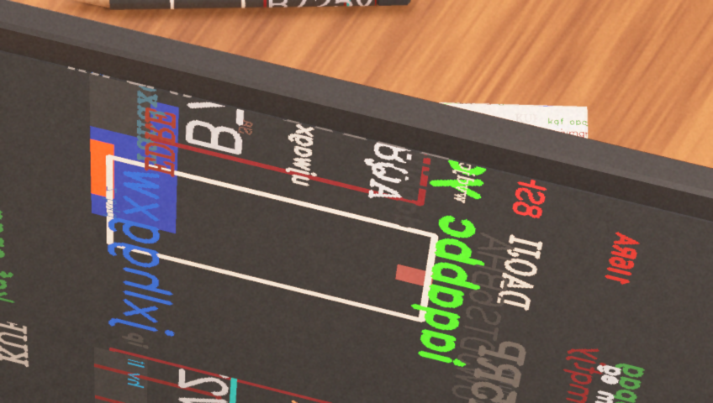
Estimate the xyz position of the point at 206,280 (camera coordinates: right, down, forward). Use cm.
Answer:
(-3.6, 1.9, 67.1)

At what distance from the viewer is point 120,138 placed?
63.4 centimetres

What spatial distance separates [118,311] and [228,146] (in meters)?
0.082

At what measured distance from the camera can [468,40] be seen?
2.839ft

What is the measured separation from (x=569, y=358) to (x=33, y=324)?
0.459 feet

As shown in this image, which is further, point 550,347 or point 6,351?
point 6,351

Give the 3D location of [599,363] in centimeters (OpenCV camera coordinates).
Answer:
(5.7, 3.8, 65.8)

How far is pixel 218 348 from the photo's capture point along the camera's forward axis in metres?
0.694

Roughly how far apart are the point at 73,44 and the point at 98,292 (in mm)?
95

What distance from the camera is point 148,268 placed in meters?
0.673

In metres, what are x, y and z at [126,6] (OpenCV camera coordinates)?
(-0.070, -0.060, 0.861)

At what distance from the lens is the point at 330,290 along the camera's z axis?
0.662 meters

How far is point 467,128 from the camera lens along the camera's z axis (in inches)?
23.78

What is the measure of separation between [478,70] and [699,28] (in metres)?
0.071

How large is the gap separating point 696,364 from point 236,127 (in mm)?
122

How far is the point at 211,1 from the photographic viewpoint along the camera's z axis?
2.824 ft

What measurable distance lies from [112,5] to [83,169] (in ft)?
0.721

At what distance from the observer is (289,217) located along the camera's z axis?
64.2cm

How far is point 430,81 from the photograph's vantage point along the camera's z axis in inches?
33.77

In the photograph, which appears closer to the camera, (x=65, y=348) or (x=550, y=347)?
(x=550, y=347)
